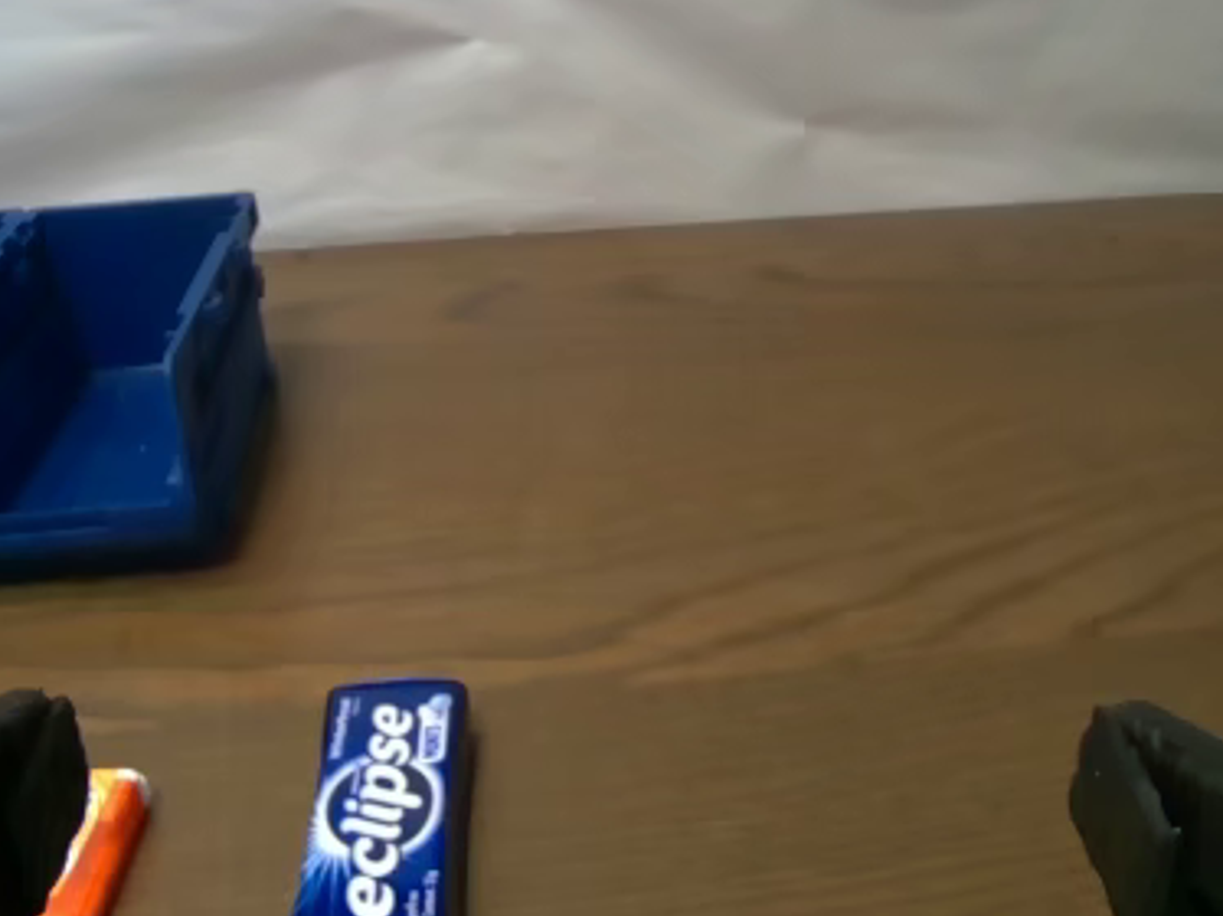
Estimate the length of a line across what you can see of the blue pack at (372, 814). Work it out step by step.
True size ≈ 3.9 cm
Opposite edges: (314, 812), (471, 819)
Size in the image = √((471 - 314)² + (819 - 812)²) = 157 px
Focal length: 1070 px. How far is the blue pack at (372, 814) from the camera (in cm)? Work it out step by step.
Distance from the camera = focal length × true size / size in the image = 1070 × 3.9 / 157 = 26.6 cm
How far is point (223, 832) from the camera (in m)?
0.283
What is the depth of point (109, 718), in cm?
31.8
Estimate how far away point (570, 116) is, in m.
0.568
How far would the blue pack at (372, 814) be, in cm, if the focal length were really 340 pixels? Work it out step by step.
Distance from the camera = focal length × true size / size in the image = 340 × 3.9 / 157 = 8.4 cm
